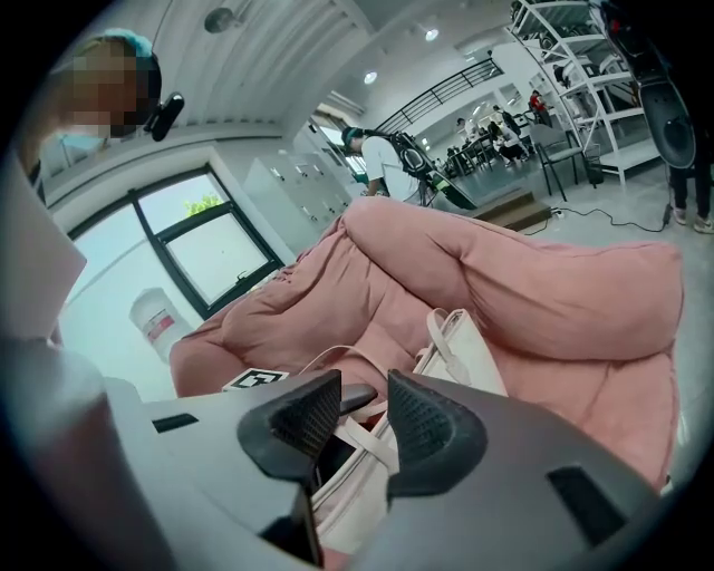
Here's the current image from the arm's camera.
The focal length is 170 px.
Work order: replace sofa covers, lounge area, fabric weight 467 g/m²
Q: Out of the point at (x=502, y=267) and the spot at (x=271, y=201), which one is the farther away?
A: the spot at (x=271, y=201)
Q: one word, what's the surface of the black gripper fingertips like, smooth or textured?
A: textured
Q: how far is it the point at (x=502, y=267) to the backpack at (x=474, y=361)
A: 6.9 in
Q: What's the depth to the spot at (x=399, y=265)?
A: 14.7 in
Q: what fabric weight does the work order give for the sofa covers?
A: The work order gives a fabric weight of 467 g/m².
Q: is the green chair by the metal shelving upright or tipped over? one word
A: upright
Q: Find the depth of the backpack at (x=474, y=361).
A: 9.4 in
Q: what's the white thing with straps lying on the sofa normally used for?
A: carrying personal belongings
